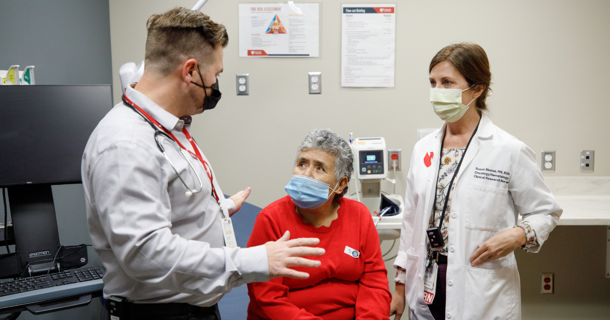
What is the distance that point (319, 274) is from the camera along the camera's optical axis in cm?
139

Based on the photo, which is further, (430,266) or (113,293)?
(430,266)

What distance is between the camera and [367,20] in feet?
8.88

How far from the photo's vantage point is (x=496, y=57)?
8.88ft

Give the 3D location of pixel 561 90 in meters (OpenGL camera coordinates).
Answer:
(1.79, 0.48, -2.71)

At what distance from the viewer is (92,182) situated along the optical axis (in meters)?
0.92

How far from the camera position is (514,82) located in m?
2.71

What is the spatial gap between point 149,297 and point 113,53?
2318 millimetres

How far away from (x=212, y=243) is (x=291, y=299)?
1.48 ft

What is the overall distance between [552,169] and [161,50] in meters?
2.78

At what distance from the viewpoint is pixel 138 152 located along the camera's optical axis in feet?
2.89

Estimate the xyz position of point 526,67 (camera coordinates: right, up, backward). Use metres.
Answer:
(1.54, 0.64, -2.70)

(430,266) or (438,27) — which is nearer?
(430,266)

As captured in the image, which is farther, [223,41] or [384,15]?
[384,15]

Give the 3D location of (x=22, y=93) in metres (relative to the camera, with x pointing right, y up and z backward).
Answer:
(-1.12, 0.26, -1.54)

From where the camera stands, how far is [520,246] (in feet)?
4.71

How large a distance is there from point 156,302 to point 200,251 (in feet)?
0.86

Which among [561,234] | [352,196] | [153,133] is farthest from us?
[561,234]

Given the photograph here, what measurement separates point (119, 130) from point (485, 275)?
1324 millimetres

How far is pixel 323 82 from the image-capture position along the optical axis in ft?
9.12

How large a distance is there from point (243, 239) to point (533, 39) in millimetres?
2372

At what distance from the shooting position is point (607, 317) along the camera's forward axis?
9.16ft

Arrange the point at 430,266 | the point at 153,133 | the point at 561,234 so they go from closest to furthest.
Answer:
the point at 153,133 → the point at 430,266 → the point at 561,234
